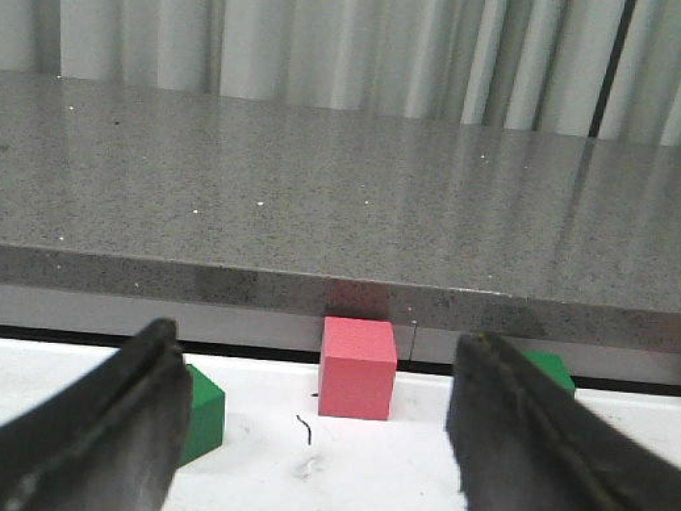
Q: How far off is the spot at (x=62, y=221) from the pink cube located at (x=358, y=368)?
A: Around 31 centimeters.
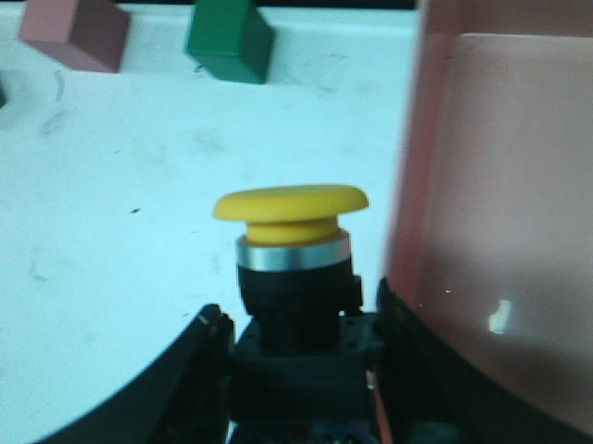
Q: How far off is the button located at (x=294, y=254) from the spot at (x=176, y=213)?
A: Around 31 centimeters.
